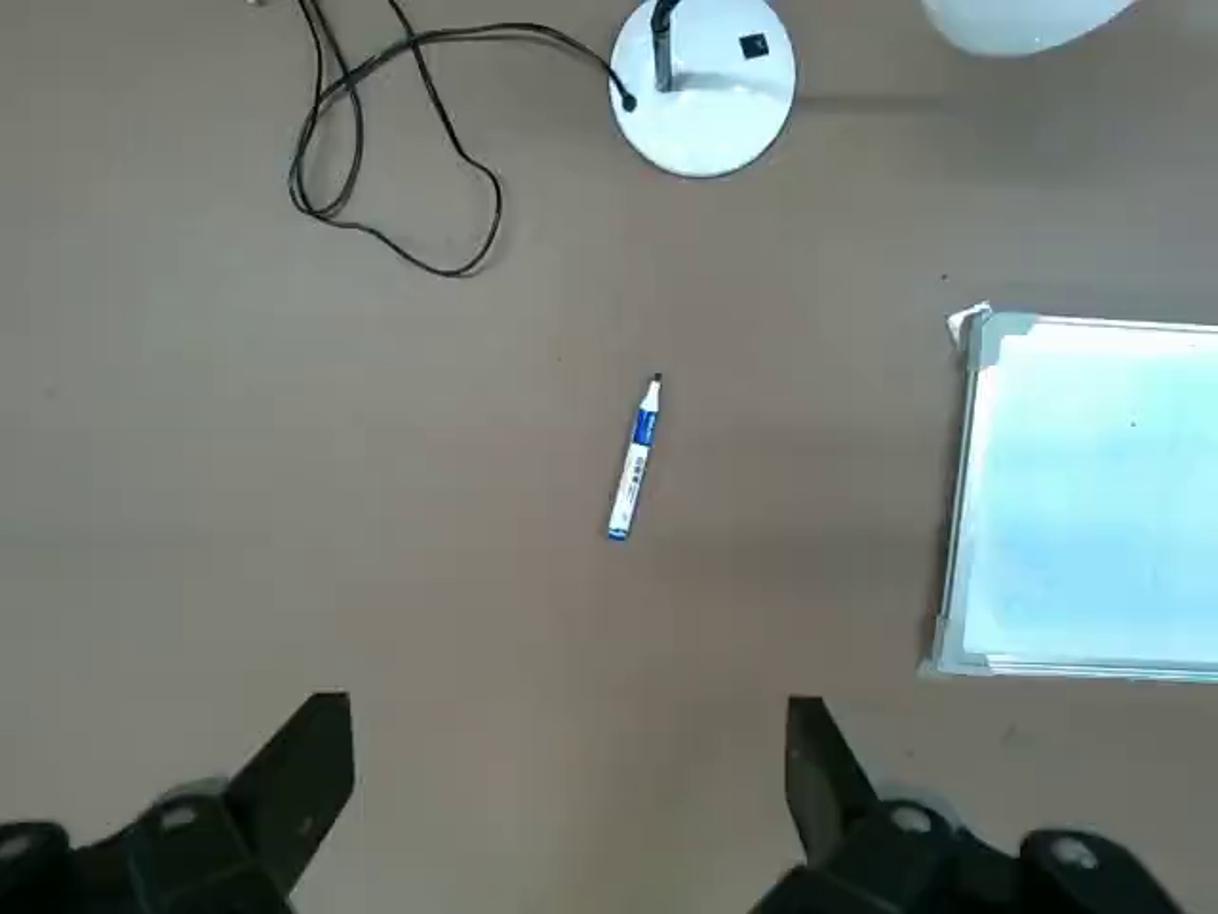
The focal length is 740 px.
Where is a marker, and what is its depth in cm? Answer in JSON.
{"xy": [649, 410], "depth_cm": 58.3}
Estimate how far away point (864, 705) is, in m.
0.628
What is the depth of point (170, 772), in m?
0.632
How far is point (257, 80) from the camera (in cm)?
55.5
